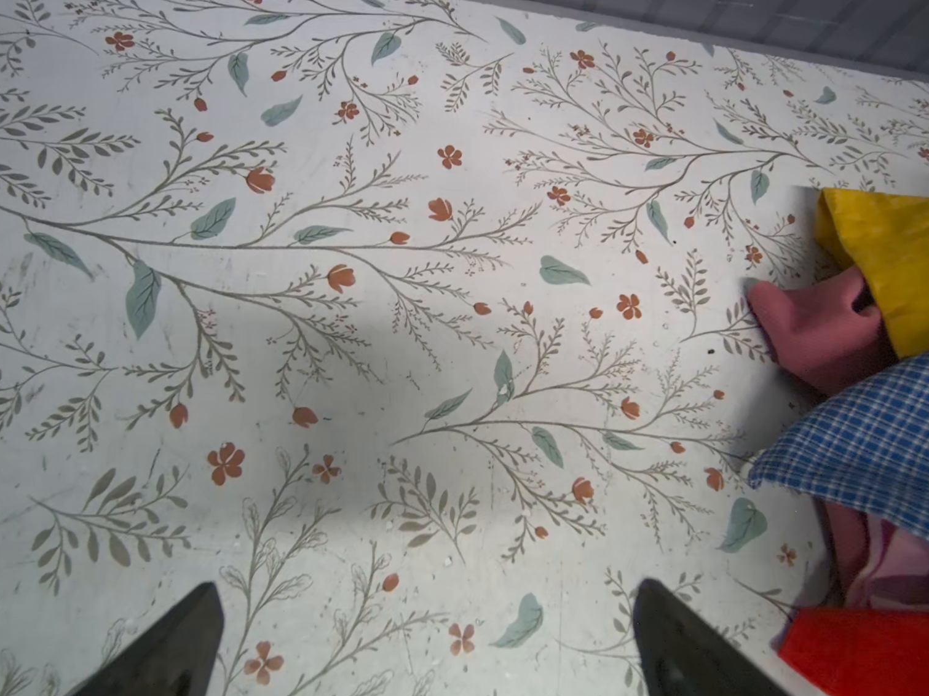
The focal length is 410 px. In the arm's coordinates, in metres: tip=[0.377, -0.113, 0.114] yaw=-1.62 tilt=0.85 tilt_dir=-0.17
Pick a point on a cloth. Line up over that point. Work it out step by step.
Cloth: at (903, 449)
Where the gripper would land: (391, 575)
Gap right in the image ≈ 0.225 m
Gap up in the image ≈ 0.048 m
Image right, in the arm's axes = (cos(yaw), sin(yaw)) = (cos(-1.62), sin(-1.62)) = (-0.049, -0.999)
Image up, in the arm's axes = (-sin(yaw), cos(yaw)) = (0.999, -0.049)
Move = gap right × image right + gap up × image up = 0.225 × (-0.049, -0.999) + 0.048 × (0.999, -0.049) = (0.037, -0.227) m
Goal = tip + move = (0.377, -0.113) + (0.037, -0.227) = (0.414, -0.340) m
Distance to move = √(0.037² + (-0.227)²) = 0.230 m
Lined up already (within 0.02 m)? 0.230 ≥ 0.02, so no
